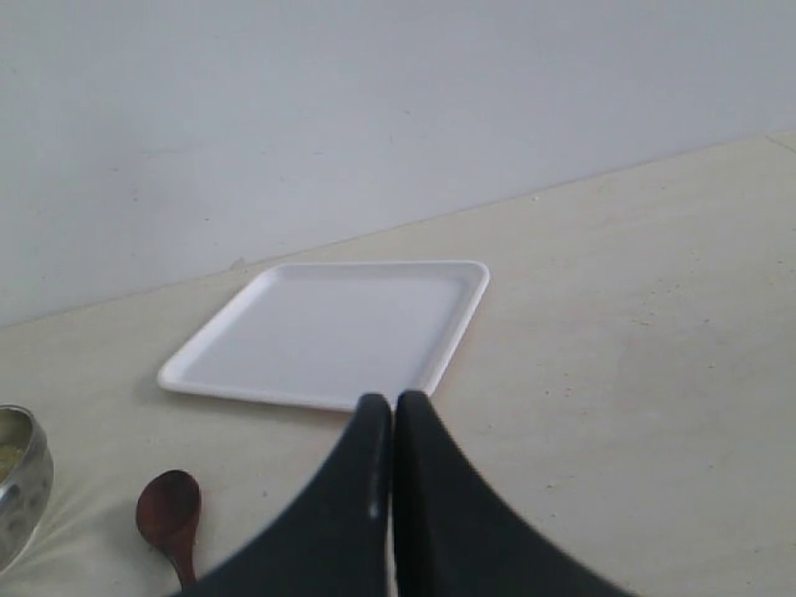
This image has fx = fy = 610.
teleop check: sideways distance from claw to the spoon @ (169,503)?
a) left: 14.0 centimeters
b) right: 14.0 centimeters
a) left: 14.0 centimeters

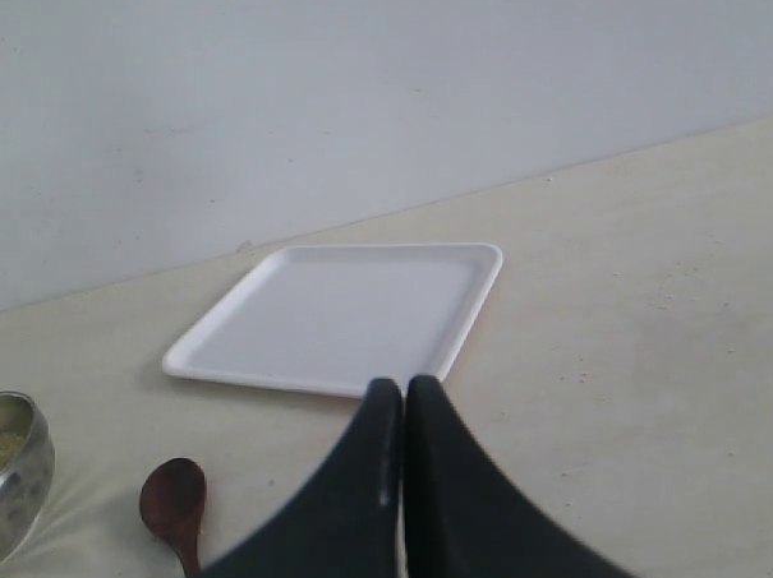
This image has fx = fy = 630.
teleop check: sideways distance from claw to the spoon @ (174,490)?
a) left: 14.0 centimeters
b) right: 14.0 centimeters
a) left: 14.0 centimeters

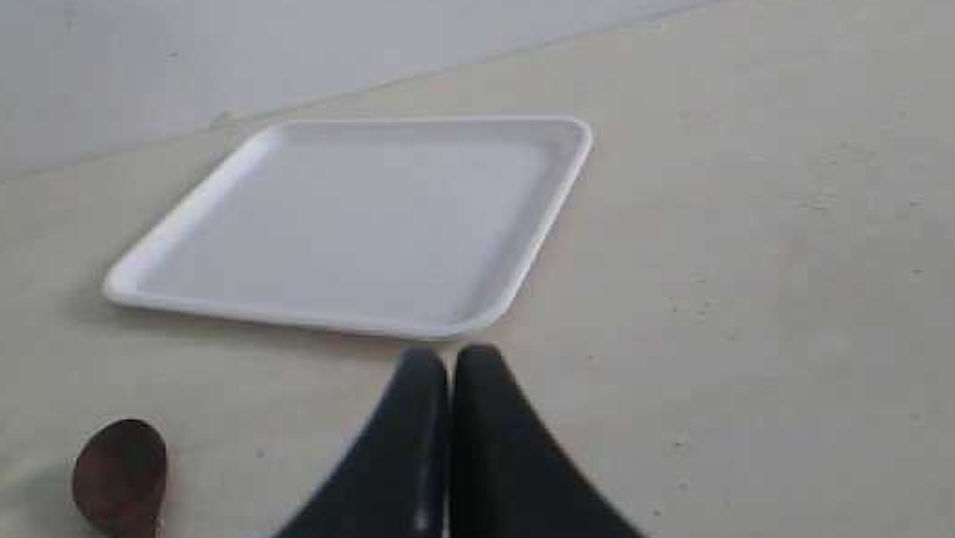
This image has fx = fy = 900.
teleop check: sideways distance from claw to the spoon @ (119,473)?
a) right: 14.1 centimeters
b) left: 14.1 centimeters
b) left: 14.1 centimeters

